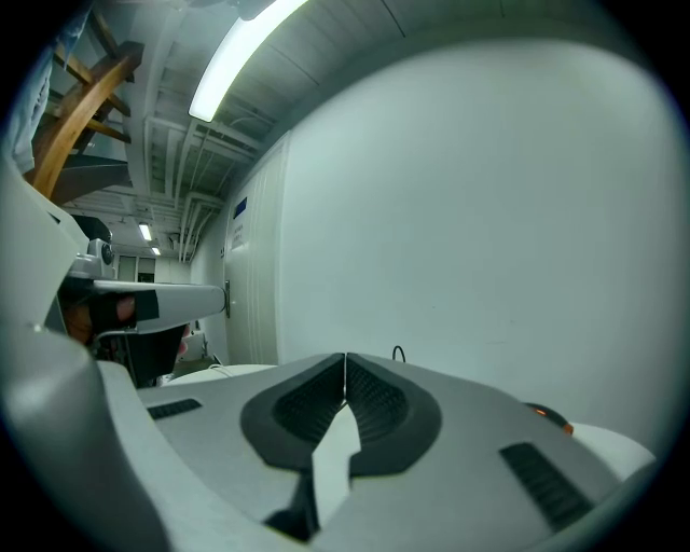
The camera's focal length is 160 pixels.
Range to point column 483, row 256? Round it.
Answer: It's 11 in away.
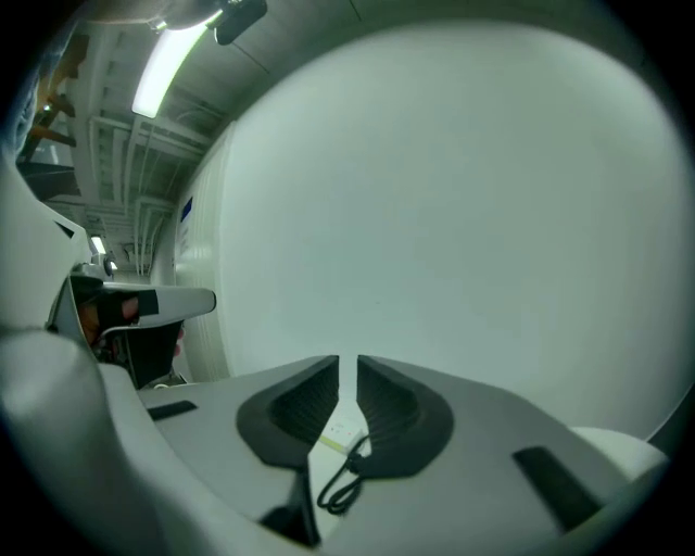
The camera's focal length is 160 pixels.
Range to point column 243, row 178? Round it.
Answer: It's 20 in away.
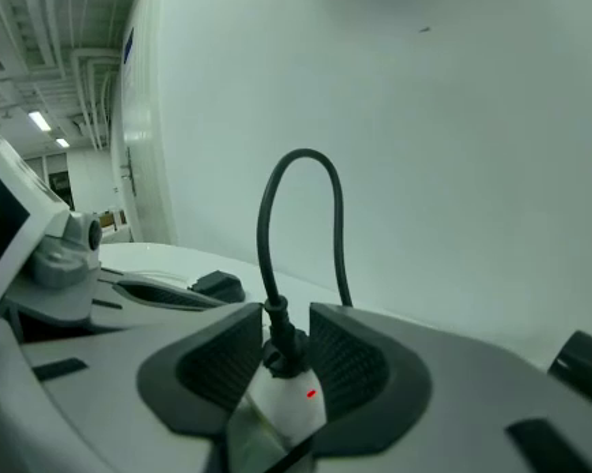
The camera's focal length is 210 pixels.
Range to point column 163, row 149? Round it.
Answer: It's 17 in away.
